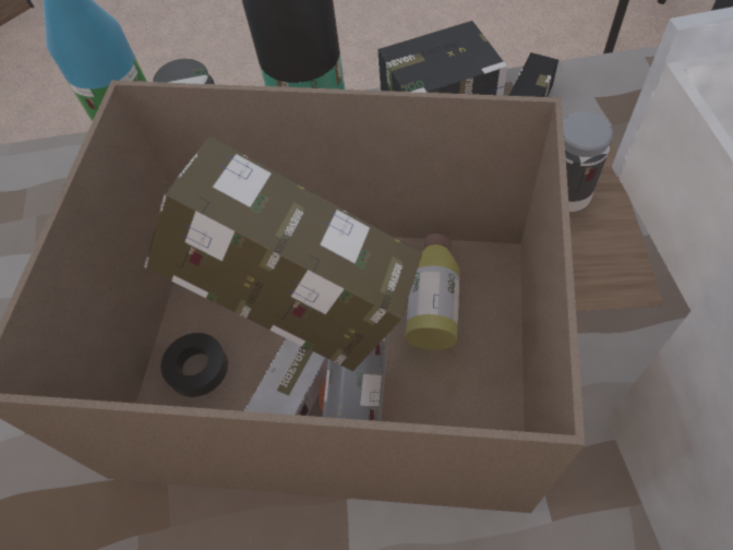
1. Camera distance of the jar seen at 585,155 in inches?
25.5
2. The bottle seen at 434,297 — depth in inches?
24.6
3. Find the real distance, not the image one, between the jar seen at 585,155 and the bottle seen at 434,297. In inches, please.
8.7
